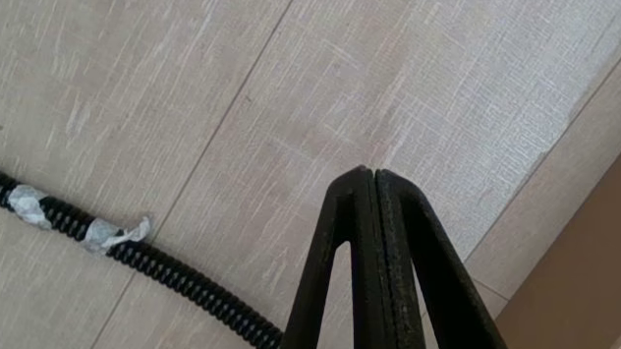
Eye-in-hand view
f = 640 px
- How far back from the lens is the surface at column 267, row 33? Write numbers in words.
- Thirty-three centimetres.
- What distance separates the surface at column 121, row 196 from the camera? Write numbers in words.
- Thirty-six centimetres.
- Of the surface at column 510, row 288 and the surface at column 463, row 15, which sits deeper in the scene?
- The surface at column 510, row 288.
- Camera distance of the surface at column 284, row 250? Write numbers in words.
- Thirty-eight centimetres.
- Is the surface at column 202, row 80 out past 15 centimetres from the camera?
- Yes.
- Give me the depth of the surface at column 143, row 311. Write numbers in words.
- Thirty-eight centimetres.
